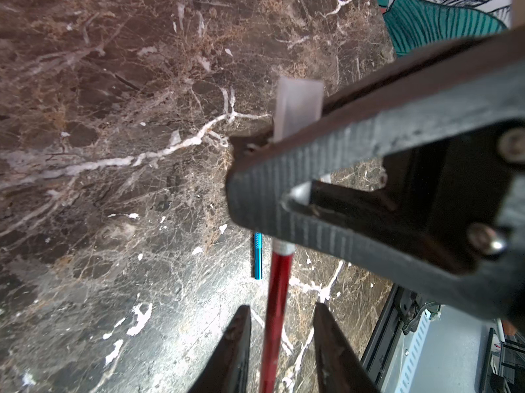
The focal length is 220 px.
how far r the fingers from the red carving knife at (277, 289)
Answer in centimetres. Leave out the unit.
2.4

